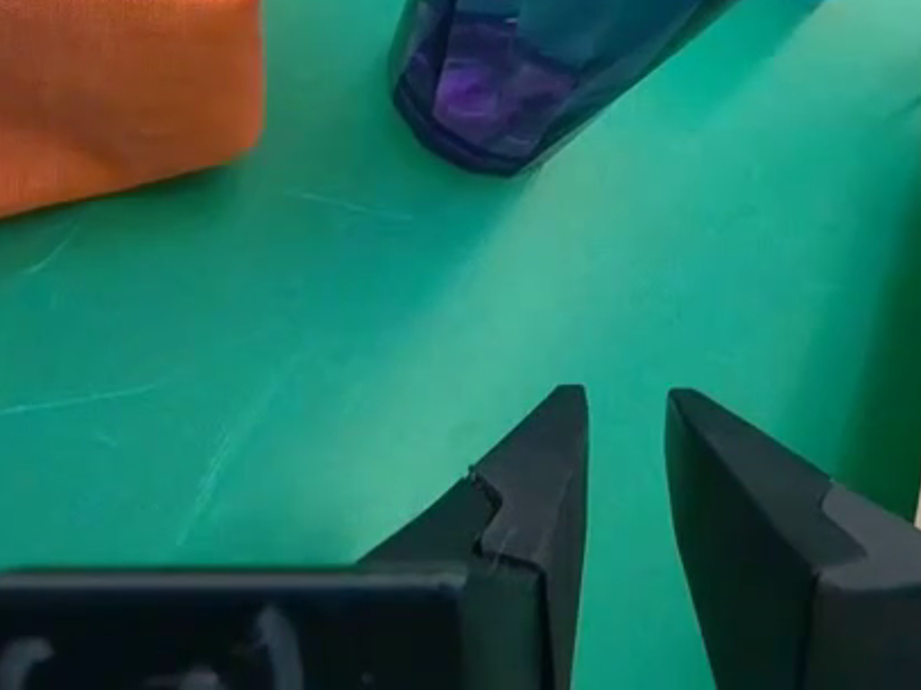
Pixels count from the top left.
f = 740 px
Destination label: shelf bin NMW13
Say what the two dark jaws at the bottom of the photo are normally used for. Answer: Gripping and picking up objects.
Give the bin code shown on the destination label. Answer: NMW13
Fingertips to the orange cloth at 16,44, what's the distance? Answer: Approximately 13.4 centimetres
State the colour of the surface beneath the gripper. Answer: The surface is green.
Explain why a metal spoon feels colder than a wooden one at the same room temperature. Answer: Metal conducts heat away from your hand faster than wood does.
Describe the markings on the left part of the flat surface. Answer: Thin, pale scratches.
